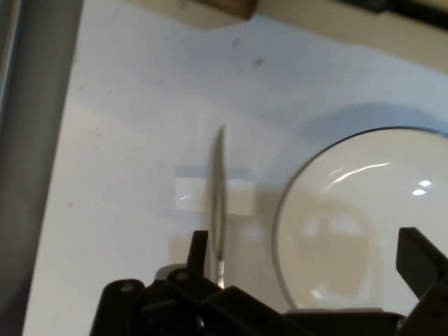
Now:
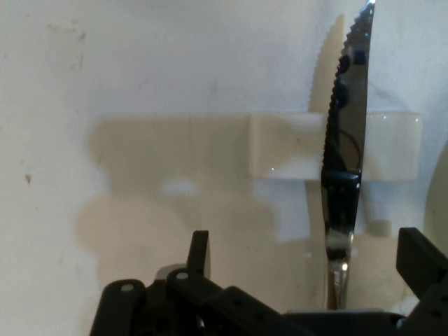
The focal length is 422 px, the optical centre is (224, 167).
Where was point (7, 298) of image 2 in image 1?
[46, 276]
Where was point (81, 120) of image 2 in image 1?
[92, 180]
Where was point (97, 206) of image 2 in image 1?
[96, 227]
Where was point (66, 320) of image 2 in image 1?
[75, 291]
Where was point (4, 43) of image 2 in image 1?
[59, 140]
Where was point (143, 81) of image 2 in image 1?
[124, 161]
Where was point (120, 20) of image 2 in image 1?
[115, 131]
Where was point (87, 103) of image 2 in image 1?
[95, 172]
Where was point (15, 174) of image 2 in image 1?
[57, 208]
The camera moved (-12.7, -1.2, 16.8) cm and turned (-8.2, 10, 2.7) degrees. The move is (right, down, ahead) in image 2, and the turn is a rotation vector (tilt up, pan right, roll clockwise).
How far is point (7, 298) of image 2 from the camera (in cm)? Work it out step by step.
Same point in image 1: (46, 276)
Lens distortion: small
Corrected for the turn = (46, 276) rotated by (8.2, -10, -2.7) degrees = (-37, 231)
Parallax in y = 231 − 298 = -67 px
Pixels from centre = 231 − 167 = 64 px
Depth = (focal length × move down − pixels from centre × move ahead) ÷ parallax = (422 × (-1.2) − 64 × 16.8) ÷ (-67) = (-506.4 − 1075.2) ÷ (-67) = -1581.6 ÷ (-67) = 23.6 cm
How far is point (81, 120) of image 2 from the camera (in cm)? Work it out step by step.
Same point in image 1: (92, 180)
Lens distortion: small
Corrected for the turn = (92, 180) rotated by (8.2, -10, -2.7) degrees = (4, 127)
Parallax in x = 4 − 81 = -77 px
Pixels from centre = 4 − 224 = -220 px
Depth = (focal length × move right − pixels from centre × move ahead) ÷ parallax = (422 × (-12.7) − (-220) × 16.8) ÷ (-77) = (-5359.4 − (-3696)) ÷ (-77) = -1663.4 ÷ (-77) = 21.6 cm
